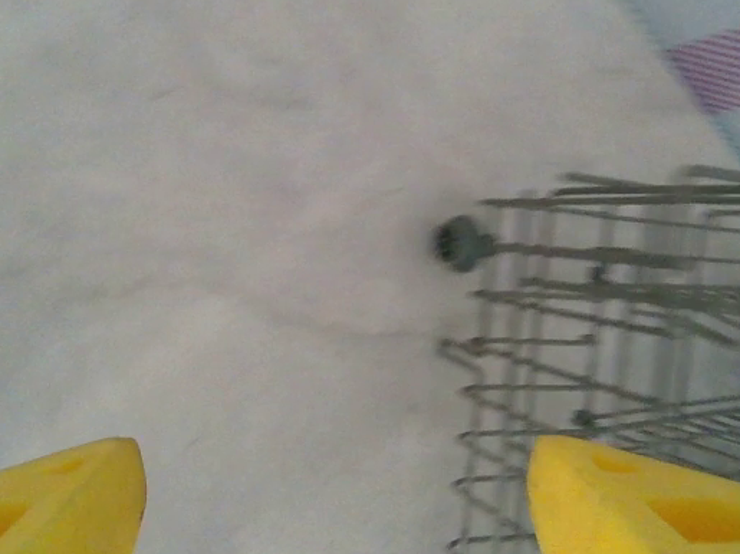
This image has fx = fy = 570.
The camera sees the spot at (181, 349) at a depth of 29.2 centimeters.
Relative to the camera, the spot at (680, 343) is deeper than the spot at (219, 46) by 21.6 centimeters.
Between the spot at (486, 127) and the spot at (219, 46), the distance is 18.6 centimeters.
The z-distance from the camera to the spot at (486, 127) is 38.3 centimeters.
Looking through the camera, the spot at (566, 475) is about 8.2 centimeters away.
